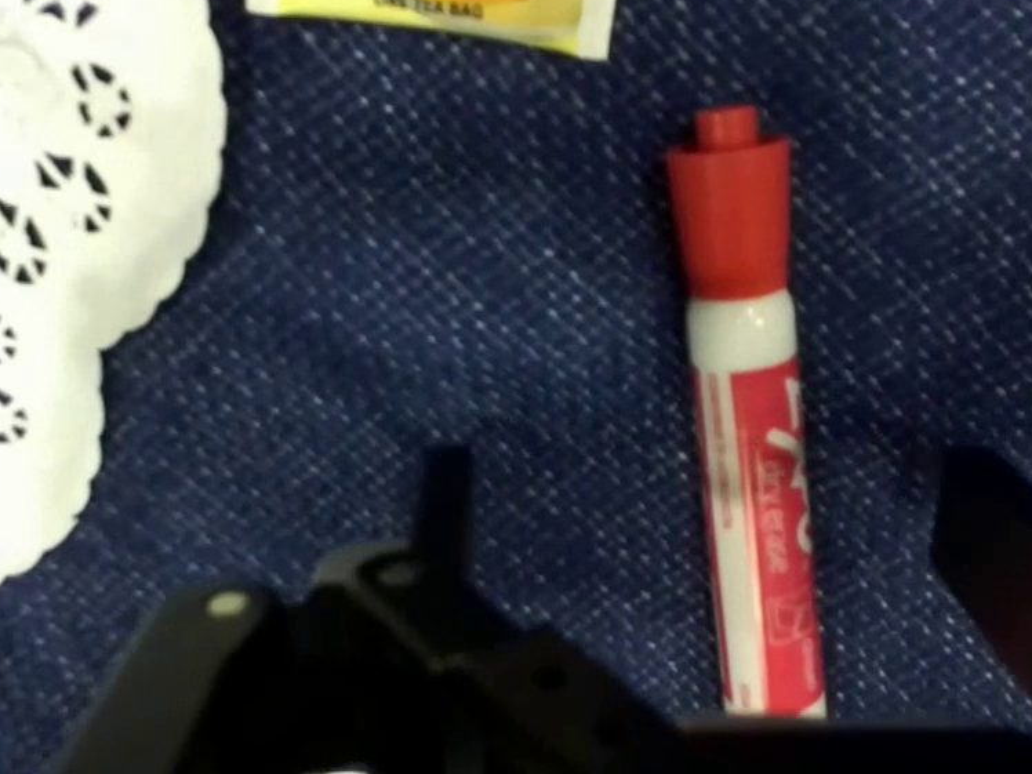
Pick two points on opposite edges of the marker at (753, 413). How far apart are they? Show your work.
True size ≈ 1.7 cm
Edge pixels: (697, 417), (801, 410)
Size in the image = sqrt((801 - 697)^2 + (417 - 410)^2) = 104 px
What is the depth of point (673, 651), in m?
0.192
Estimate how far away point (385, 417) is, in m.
0.179
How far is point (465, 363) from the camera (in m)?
0.174
